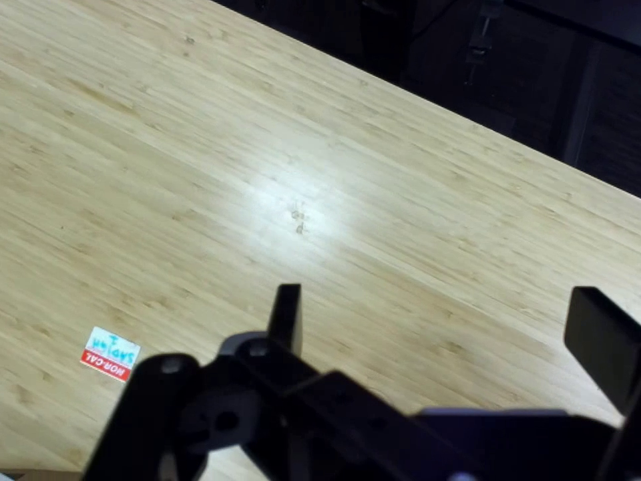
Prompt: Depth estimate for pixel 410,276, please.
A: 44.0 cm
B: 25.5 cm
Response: A: 44.0 cm

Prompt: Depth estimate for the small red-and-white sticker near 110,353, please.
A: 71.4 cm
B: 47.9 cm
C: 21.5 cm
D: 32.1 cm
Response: B: 47.9 cm

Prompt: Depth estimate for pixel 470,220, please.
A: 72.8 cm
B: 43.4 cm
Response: B: 43.4 cm

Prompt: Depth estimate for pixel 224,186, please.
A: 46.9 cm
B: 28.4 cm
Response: A: 46.9 cm

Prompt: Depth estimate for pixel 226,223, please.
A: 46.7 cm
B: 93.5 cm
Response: A: 46.7 cm

